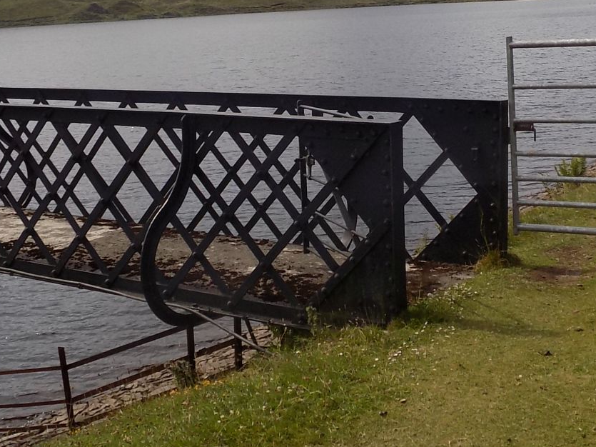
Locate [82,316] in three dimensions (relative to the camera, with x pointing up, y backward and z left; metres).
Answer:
(-1.80, -20.27, 4.14)

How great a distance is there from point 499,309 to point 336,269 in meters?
1.49

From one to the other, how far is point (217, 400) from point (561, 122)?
5391 millimetres

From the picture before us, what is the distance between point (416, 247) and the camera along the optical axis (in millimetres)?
17100

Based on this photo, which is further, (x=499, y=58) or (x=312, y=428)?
(x=499, y=58)

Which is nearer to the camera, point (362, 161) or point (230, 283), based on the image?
point (362, 161)

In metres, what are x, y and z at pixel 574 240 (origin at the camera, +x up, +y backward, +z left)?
(-0.19, -11.72, -3.14)

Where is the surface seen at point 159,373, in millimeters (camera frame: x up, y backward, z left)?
(-2159, -15050, 1982)

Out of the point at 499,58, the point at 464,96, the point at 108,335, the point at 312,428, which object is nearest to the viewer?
the point at 312,428

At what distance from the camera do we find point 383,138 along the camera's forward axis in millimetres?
8591

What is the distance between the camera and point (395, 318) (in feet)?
28.9

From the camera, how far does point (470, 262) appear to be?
11060 mm

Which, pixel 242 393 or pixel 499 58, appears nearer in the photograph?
pixel 242 393

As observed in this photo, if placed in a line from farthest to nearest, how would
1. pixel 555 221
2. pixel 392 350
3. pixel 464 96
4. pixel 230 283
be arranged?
pixel 464 96 > pixel 555 221 > pixel 230 283 > pixel 392 350

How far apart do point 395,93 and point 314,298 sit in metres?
33.9

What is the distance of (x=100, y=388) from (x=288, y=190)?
10.1m

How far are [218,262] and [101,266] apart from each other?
1277mm

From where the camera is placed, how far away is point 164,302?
10.1 m

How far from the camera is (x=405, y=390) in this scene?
723 centimetres

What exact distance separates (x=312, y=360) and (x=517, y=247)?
4447 mm

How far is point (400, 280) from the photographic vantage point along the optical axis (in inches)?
349

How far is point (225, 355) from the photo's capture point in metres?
15.2

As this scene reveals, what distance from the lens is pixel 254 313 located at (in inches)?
371
